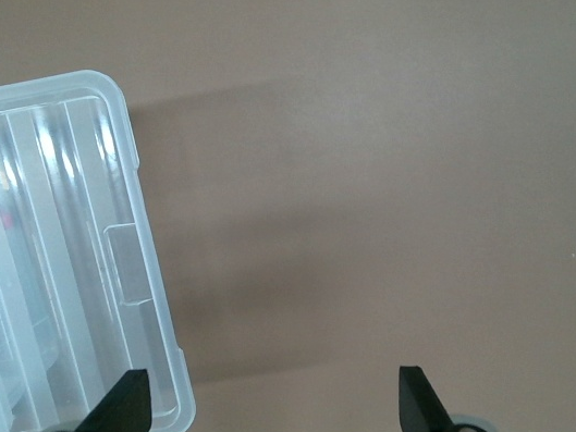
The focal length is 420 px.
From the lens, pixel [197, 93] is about 23 inches away.
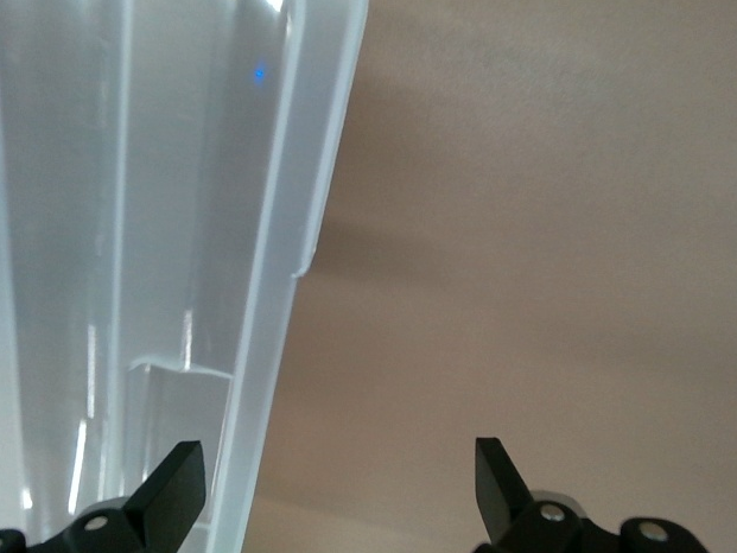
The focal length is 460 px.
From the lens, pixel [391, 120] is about 11 inches away.
